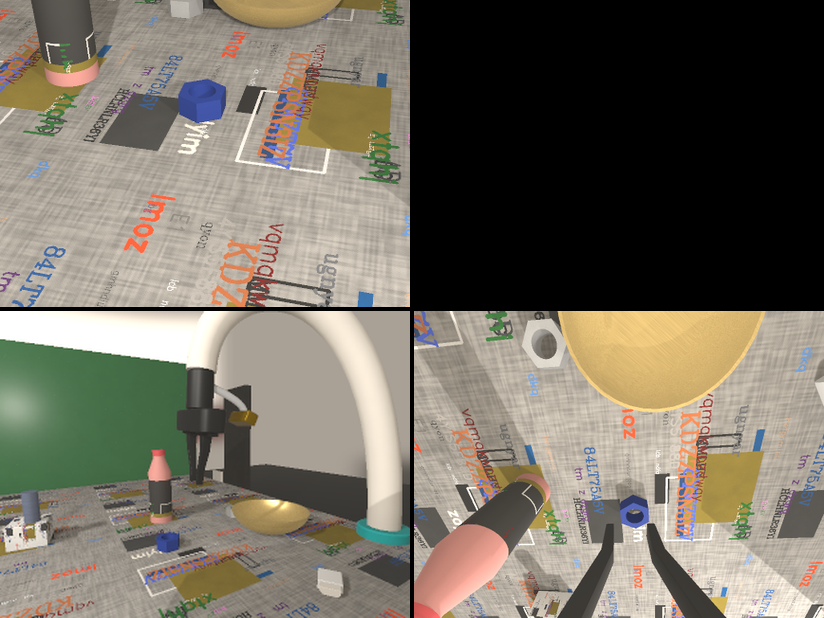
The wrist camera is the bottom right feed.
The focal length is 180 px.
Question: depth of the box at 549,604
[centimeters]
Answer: Its depth is about 33.3 cm.

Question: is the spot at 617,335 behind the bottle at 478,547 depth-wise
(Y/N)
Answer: Y

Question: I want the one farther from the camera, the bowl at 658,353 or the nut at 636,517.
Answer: The nut is more distant.

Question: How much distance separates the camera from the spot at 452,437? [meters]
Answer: I'd say 0.236 m.

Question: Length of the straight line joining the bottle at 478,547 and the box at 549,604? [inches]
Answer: About 10.5 in.

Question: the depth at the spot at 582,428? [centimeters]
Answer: It's roughly 22.5 cm from the lens.

